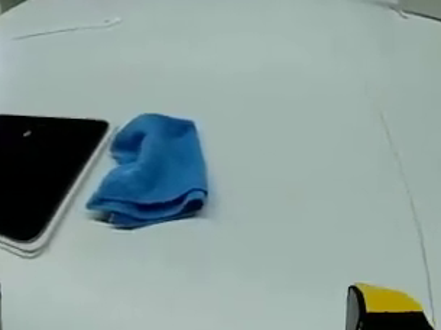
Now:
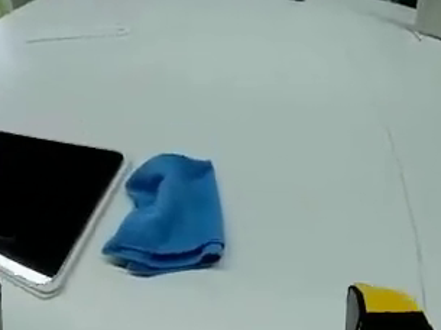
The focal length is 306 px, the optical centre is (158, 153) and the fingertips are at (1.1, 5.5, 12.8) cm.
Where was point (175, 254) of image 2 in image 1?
[158, 203]
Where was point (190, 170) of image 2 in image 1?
[171, 128]
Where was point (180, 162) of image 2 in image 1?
[161, 121]
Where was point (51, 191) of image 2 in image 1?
[38, 160]
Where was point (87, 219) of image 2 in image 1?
[72, 182]
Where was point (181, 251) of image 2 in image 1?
[164, 200]
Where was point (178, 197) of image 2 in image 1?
[160, 153]
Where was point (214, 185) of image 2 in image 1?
[196, 142]
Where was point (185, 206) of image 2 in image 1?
[167, 160]
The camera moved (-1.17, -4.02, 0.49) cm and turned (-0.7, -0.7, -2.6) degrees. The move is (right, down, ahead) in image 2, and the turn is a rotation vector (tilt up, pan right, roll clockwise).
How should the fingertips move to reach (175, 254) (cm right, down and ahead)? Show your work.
In image 1: (158, 203)
Lens distortion: small
With the camera's turn undone = (158, 203) rotated by (0.7, 0.7, 2.6) degrees = (160, 199)
Disparity in y = 199 − 254 = -55 px
Pixels from centre = 199 − 153 = 46 px
Depth = (focal length × move down − pixels from centre × move ahead) ÷ disparity = (306 × (-4.02) − 46 × 0.49) ÷ (-55) = (-1230.12 − 22.54) ÷ (-55) = -1252.66 ÷ (-55) = 22.8 cm
Right of the camera ≈ 1.3 cm
Down from the camera ≈ 7.8 cm
From the fingertips = (right, down, depth) − fingertips = (1.3, 7.8, 22.8) − (1.1, 5.5, 12.8) = (0.2, 2.3, 10.0) cm
Between the fingers? no
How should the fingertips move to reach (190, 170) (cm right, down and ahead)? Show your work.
In image 1: (171, 128)
Lens distortion: small
With the camera's turn undone = (171, 128) rotated by (0.7, 0.7, 2.6) degrees = (176, 125)
Disparity in y = 125 − 170 = -45 px
Pixels from centre = 125 − 153 = -28 px
Depth = (focal length × move down − pixels from centre × move ahead) ÷ disparity = (306 × (-4.02) − (-28) × 0.49) ÷ (-45) = (-1230.12 − (-13.72)) ÷ (-45) = -1216.4 ÷ (-45) = 27.0 cm
Right of the camera = (x − centre x) × depth ÷ focal length = (190 − 158) × 27.0 ÷ 306 = 2.8 cm
Down from the camera = (y − centre y) × depth ÷ focal length = (170 − 153) × 27.0 ÷ 306 = 1.5 cm
From the fingertips = (right, down, depth) − fingertips = (2.8, 1.5, 27.0) − (1.1, 5.5, 12.8) = (1.7, -4.0, 14.2) cm
Between the fingers? no
